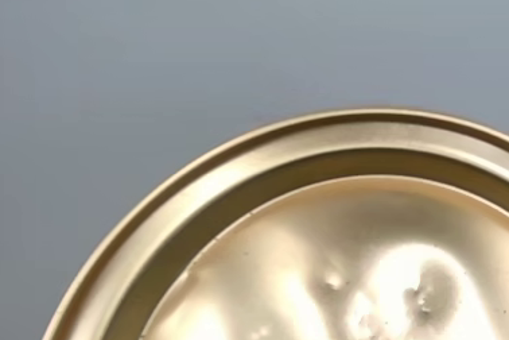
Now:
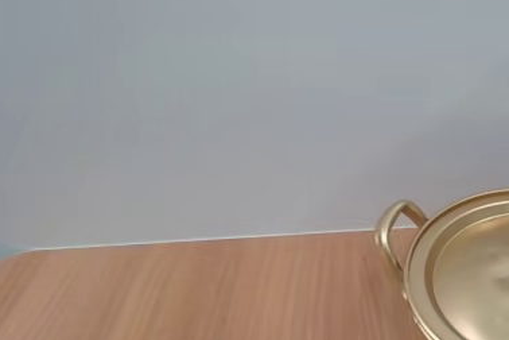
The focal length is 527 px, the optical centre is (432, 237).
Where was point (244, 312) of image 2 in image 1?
out of view
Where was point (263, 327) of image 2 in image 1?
out of view
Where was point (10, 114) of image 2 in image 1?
out of view
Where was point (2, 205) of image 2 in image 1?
out of view
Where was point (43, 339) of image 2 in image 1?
out of view
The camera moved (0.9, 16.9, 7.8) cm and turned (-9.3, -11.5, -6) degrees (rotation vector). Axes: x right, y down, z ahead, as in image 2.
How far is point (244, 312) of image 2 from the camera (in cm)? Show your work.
In image 1: out of view, so can't triangulate
Depth by eye ≈ 40.5 cm
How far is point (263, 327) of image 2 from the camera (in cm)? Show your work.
In image 1: out of view, so can't triangulate
Depth by eye ≈ 39.4 cm
